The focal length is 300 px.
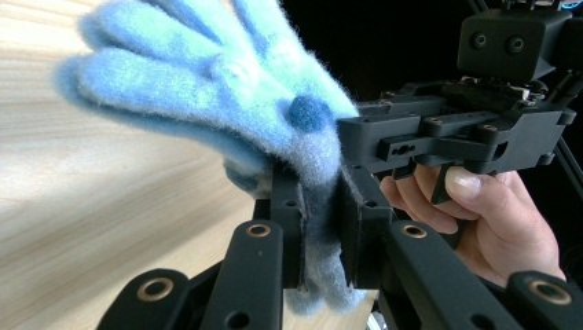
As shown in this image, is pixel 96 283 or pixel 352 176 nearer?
pixel 352 176

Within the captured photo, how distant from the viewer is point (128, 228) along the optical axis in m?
0.173

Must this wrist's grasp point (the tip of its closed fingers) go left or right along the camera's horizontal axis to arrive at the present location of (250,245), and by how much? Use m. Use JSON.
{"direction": "left", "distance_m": 0.018}

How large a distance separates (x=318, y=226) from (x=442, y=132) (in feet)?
0.240

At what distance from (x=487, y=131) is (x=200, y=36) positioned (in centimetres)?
11.5

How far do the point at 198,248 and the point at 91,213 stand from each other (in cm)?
6.8

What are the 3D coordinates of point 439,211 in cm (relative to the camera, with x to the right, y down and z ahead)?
(8.9, 2.8, 17.9)

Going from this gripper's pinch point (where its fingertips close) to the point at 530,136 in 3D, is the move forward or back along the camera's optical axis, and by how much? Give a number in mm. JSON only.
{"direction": "forward", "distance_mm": 23}

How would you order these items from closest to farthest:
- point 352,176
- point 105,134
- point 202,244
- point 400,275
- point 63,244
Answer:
point 400,275
point 352,176
point 63,244
point 105,134
point 202,244

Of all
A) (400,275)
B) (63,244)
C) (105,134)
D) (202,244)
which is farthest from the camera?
(202,244)

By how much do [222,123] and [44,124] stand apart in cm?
14.1

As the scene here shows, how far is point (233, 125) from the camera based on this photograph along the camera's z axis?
0.084 meters

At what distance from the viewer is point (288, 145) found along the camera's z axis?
0.296ft

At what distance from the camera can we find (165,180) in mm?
205

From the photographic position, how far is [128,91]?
73 mm

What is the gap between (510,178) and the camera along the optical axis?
7.12 inches

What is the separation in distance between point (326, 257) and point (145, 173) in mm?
151

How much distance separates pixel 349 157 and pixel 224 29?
0.057 m

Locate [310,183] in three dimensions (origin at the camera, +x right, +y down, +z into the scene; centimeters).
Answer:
(0.6, 0.6, 9.1)

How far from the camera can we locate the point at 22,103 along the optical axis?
0.519 feet

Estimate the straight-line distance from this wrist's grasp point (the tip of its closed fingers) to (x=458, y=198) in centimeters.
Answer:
8.2

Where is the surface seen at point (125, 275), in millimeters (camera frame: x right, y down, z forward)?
(-90, 60, 161)

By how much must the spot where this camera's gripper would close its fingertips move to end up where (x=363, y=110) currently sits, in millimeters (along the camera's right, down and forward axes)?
(24, -33, 24)

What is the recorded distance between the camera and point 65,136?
0.167m

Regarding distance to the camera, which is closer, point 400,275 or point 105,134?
point 400,275

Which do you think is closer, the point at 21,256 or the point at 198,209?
the point at 21,256

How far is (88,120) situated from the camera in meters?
0.181
